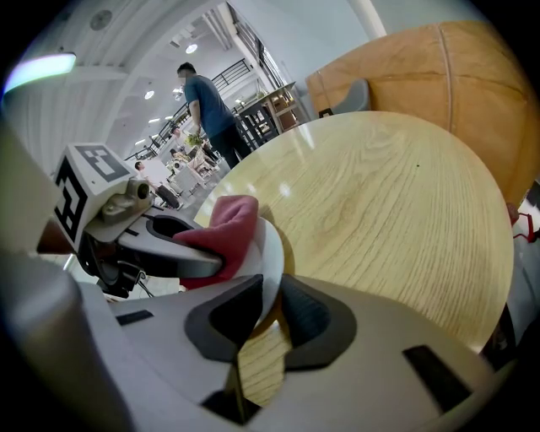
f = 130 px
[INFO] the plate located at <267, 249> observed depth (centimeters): 13.1
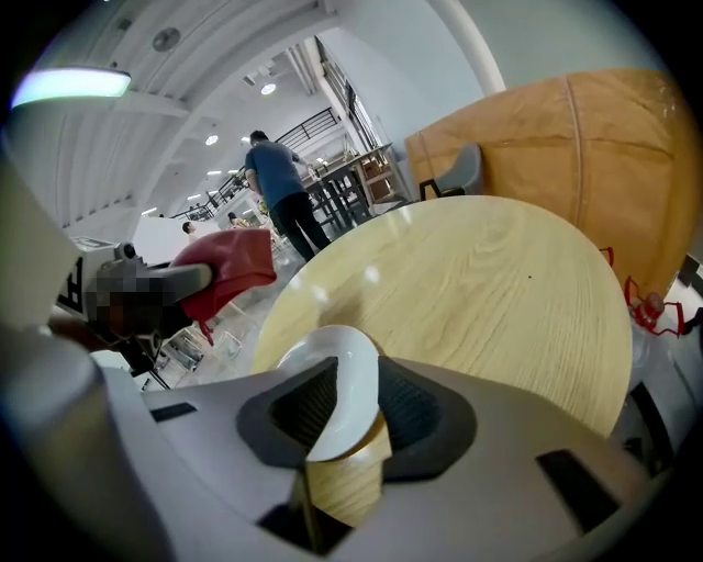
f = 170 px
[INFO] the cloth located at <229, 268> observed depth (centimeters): 14.8
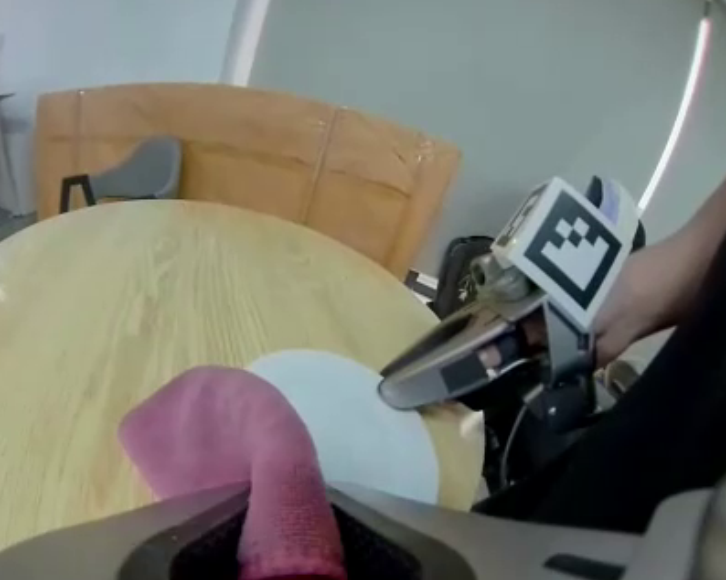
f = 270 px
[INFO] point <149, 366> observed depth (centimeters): 14.8
